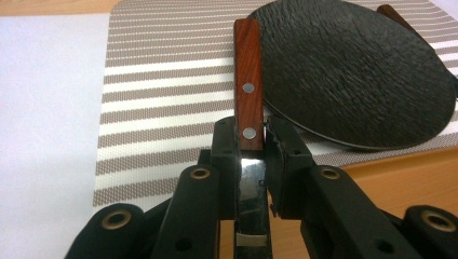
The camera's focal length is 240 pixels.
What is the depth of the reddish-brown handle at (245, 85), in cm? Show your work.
Physical span: about 1.2 cm
Endpoints: (236, 86), (262, 85)
Span in pixels = sqrt((262 - 236)^2 + (86 - 85)^2) = 26 px
Depth = focal length * physical span / span in pixels = 240 * 1.2 / 26 = 11.1 cm
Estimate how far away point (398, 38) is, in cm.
26.0
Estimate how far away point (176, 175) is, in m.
0.175
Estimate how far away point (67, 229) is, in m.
0.150
